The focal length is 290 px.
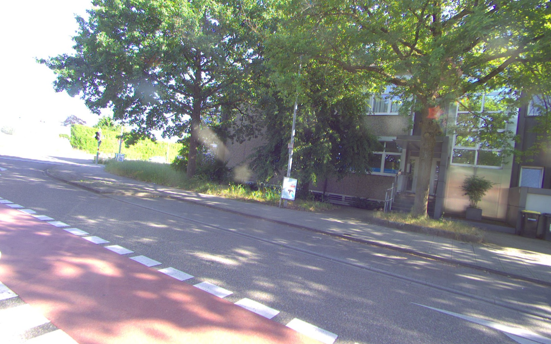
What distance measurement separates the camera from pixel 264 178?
1461 cm

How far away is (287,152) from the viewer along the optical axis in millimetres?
14207

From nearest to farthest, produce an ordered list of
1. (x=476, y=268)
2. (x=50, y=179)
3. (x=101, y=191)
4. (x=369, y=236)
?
(x=476, y=268)
(x=369, y=236)
(x=101, y=191)
(x=50, y=179)

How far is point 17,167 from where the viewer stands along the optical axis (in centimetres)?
1780

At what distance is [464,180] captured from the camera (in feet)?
53.5

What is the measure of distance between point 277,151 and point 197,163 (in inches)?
241

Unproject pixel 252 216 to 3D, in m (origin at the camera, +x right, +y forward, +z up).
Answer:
(-0.75, 9.72, -1.43)

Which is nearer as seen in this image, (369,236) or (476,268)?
(476,268)

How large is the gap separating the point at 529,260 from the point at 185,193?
12.1 meters

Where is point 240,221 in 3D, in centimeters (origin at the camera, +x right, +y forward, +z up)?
(-106, 885, -145)

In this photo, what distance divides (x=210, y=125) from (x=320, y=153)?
10945mm

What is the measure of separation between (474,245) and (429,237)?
1170 mm

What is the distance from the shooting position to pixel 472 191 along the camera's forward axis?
14.3 meters

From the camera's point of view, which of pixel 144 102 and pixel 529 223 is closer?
pixel 529 223

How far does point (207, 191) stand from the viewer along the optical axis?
47.2 feet

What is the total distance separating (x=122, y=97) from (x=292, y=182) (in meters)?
11.9

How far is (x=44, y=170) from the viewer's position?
17.4 m

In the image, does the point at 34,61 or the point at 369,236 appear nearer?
the point at 369,236

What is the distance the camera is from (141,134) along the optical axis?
19050 mm

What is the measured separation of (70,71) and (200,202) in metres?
7.45

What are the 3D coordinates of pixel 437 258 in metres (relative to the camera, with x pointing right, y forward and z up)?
(3.85, 6.94, -1.99)

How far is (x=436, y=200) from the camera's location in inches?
606

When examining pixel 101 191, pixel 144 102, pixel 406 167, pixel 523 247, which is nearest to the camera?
pixel 523 247
